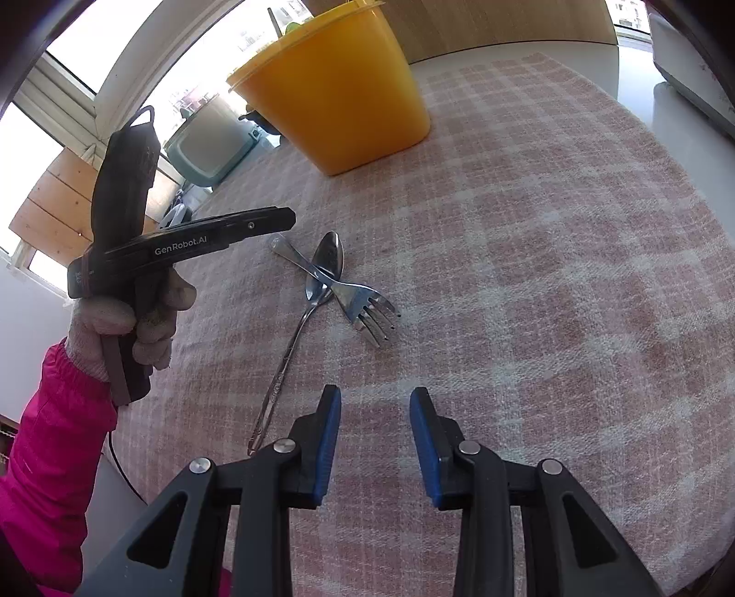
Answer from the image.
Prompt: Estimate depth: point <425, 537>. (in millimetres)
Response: Around 103 mm

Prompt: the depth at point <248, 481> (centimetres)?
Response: Around 6.0 cm

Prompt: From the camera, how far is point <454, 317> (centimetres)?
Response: Around 14.2 cm

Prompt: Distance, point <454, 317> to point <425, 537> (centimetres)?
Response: Around 11.3 cm

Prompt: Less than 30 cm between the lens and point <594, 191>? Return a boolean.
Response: True

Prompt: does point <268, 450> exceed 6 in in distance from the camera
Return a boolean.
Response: False

